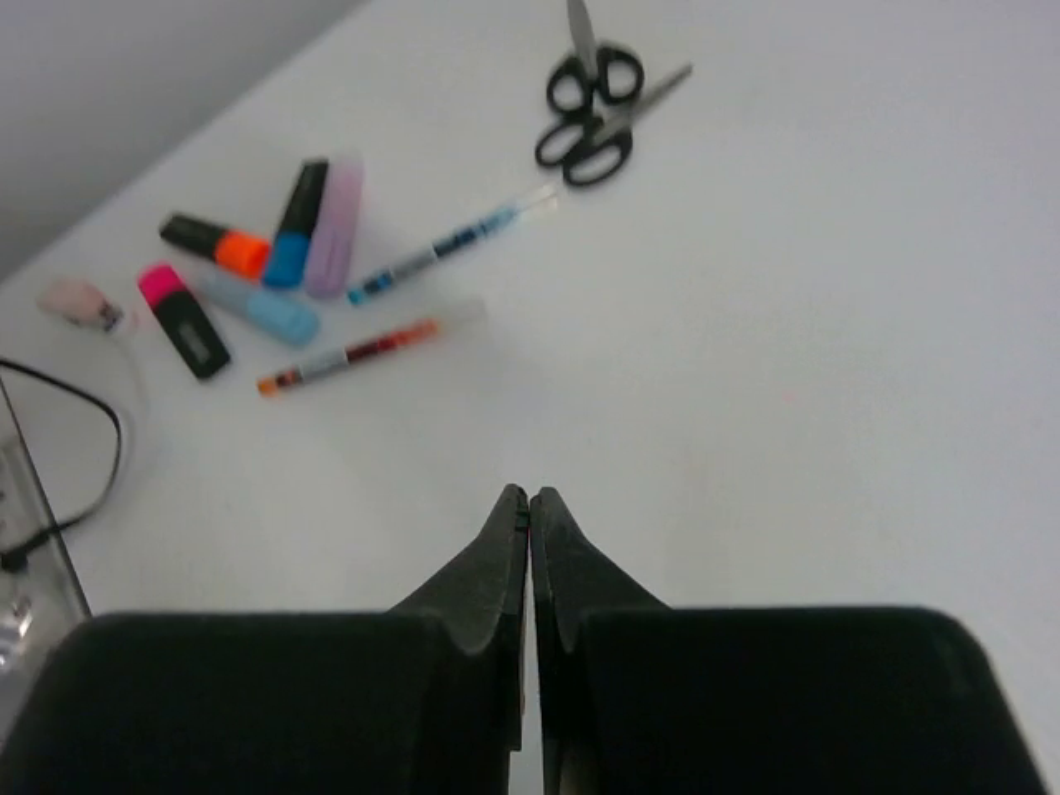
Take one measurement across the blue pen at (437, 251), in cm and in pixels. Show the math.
True size ≈ 14.0 cm
Endpoints: (348, 297), (555, 191)
Size in the image = sqrt((555 - 348)^2 + (297 - 191)^2) = 233 px
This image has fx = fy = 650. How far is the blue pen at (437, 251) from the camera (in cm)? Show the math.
Depth = focal length * true size / size in the image = 650 * 14.0 / 233 = 39.1 cm
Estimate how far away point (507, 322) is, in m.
0.359
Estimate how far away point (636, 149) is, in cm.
39.3
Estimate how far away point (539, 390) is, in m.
0.334
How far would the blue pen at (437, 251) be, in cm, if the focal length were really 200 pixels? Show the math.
Depth = focal length * true size / size in the image = 200 * 14.0 / 233 = 12.0 cm
